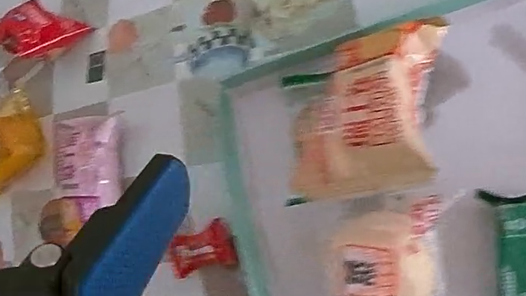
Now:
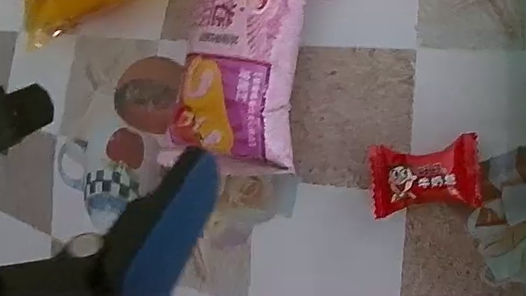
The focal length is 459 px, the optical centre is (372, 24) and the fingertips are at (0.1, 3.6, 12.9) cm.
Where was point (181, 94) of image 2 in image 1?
[62, 222]
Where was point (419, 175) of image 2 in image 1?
[191, 248]
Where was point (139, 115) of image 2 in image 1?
[54, 238]
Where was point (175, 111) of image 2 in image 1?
[63, 232]
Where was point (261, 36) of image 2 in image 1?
[90, 181]
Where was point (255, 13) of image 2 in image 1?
[84, 167]
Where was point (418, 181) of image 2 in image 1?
[191, 252]
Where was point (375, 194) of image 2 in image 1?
[174, 264]
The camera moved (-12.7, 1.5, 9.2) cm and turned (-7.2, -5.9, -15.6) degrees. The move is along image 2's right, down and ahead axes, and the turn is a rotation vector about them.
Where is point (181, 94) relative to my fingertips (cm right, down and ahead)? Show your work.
Match in image 1: (62, 222)
Lens distortion: too large to triangulate
Depth by eye ≈ 17.4 cm
Right of the camera ≈ -7.8 cm
Down from the camera ≈ 2.9 cm
Offset = (right, down, depth) − fingertips = (-7.8, 2.9, 17.4) − (0.1, 3.6, 12.9) = (-7.9, -0.7, 4.5) cm
Is that point where the fingertips would close? no
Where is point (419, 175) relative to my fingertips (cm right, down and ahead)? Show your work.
Match in image 1: (191, 248)
Lens distortion: too large to triangulate
Depth by eye ≈ 16.4 cm
Right of the camera ≈ 1.7 cm
Down from the camera ≈ 5.6 cm
Offset = (right, down, depth) − fingertips = (1.7, 5.6, 16.4) − (0.1, 3.6, 12.9) = (1.6, 2.0, 3.5) cm
Is that point where the fingertips would close? no
